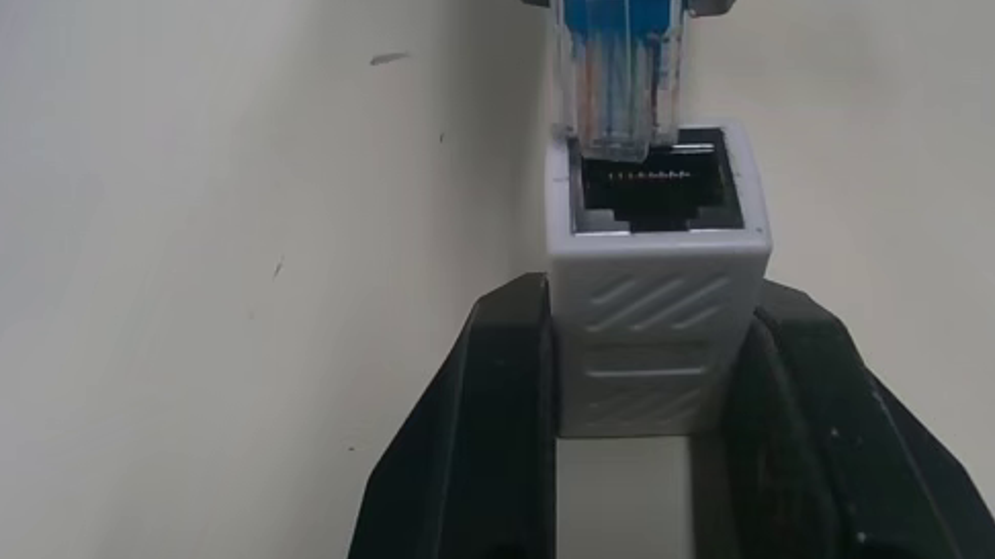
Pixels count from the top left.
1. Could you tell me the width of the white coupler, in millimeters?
approximately 19 mm
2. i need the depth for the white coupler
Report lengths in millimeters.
approximately 74 mm
